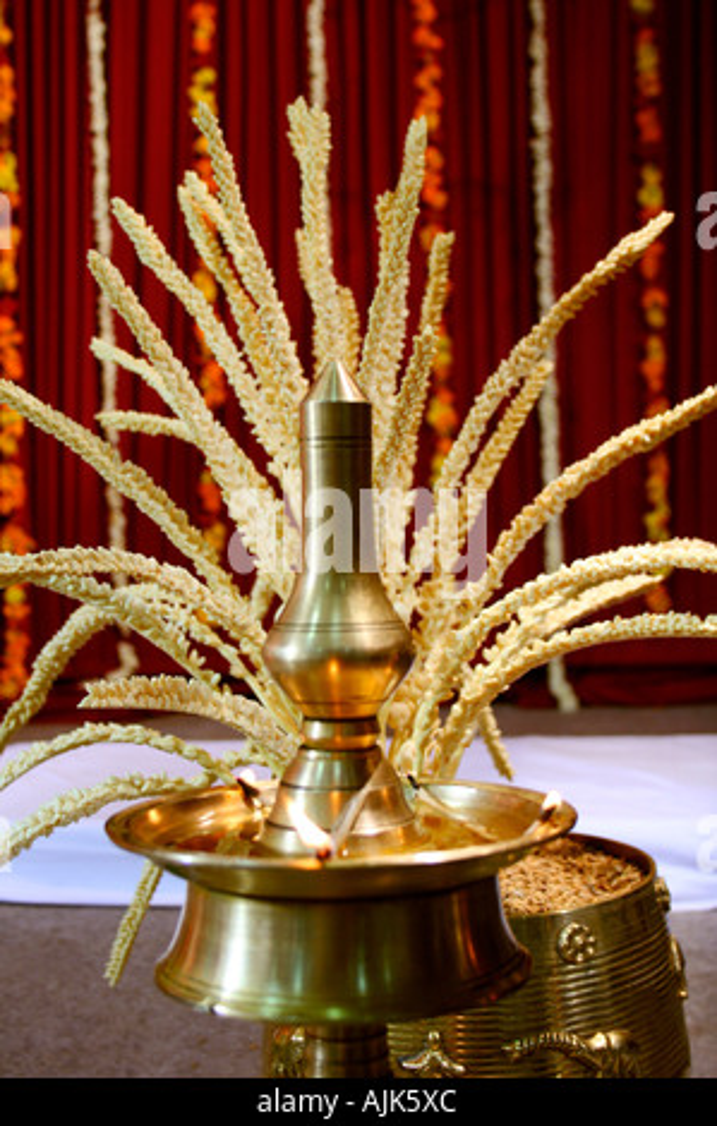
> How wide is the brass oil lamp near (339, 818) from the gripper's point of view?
Close to 0.26 m.
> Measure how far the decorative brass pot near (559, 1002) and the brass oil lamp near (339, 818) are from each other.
~0.35 m
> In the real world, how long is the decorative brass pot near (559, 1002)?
Estimated 0.30 m.
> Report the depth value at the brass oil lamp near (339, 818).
Roughly 1.07 m.
